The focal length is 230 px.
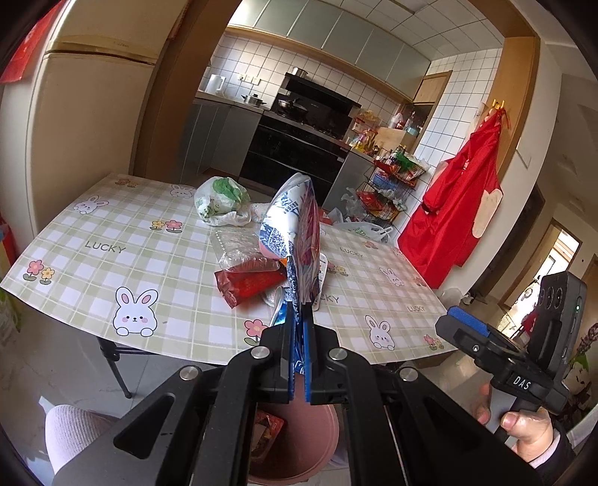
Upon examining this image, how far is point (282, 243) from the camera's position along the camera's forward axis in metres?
0.099

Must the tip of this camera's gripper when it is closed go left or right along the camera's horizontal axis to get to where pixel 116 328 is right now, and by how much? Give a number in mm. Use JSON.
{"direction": "left", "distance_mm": 255}

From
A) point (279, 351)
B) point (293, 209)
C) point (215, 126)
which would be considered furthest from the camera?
point (215, 126)

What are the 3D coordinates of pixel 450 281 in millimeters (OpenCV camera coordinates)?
(888, 192, 1111)

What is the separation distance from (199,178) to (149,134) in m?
1.205

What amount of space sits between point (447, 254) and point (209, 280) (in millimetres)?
1051

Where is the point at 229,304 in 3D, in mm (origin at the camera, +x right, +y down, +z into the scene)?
(-112, 92, 359)

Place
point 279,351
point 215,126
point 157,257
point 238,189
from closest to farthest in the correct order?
point 279,351 < point 157,257 < point 238,189 < point 215,126

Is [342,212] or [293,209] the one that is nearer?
[293,209]

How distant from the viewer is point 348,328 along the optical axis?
1.459ft

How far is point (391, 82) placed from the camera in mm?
1864

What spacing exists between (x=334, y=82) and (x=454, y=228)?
2252 millimetres

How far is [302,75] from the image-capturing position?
2022 millimetres

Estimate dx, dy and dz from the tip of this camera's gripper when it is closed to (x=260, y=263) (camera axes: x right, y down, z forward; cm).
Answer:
(-6.7, -0.8, 28.6)

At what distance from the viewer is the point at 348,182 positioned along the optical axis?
7.247 feet

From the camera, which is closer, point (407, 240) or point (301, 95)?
point (407, 240)

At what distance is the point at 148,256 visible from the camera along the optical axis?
1.224 feet

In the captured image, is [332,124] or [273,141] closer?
[273,141]

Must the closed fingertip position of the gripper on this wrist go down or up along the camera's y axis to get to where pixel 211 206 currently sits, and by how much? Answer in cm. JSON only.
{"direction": "up", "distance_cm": 13.7}

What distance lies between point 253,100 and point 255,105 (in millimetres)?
88

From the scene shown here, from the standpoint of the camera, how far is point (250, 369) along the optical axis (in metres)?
0.067

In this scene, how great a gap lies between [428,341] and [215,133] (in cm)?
207.7

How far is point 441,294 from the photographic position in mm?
1109

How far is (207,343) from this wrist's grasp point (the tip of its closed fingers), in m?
0.233

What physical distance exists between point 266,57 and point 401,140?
1.805 metres

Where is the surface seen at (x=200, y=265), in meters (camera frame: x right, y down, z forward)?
(-0.190, 0.033, 0.421)

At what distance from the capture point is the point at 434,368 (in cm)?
118.0
